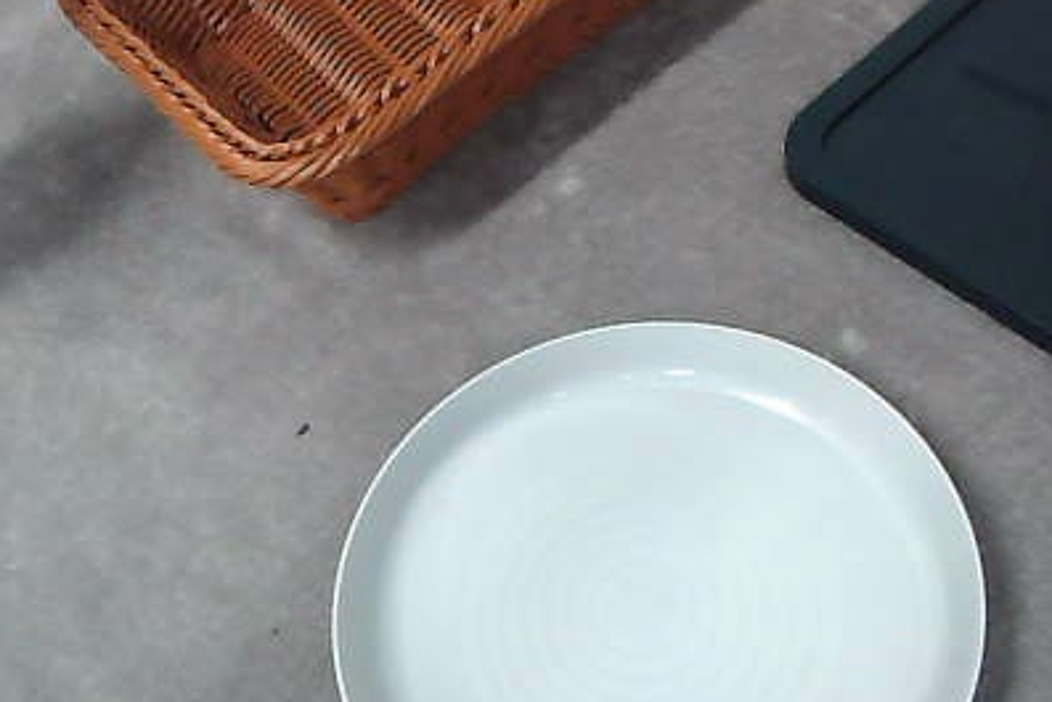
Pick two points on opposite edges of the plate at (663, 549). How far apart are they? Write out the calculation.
Physical size ≈ 18.4 cm
Opposite edges: (353, 522), (971, 696)
Apparent size = √((971 − 353)² + (696 − 522)²) = 642 px
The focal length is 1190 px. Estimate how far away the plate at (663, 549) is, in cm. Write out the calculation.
Depth = focal length × physical size ÷ apparent size = 1190 × 18.4 ÷ 642 = 34.1 cm
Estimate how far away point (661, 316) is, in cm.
40.8
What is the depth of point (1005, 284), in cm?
37.4
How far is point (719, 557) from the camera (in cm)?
35.8
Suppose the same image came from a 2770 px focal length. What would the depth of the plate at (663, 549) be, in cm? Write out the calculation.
Depth = focal length × physical size ÷ apparent size = 2770 × 18.4 ÷ 642 = 79.4 cm
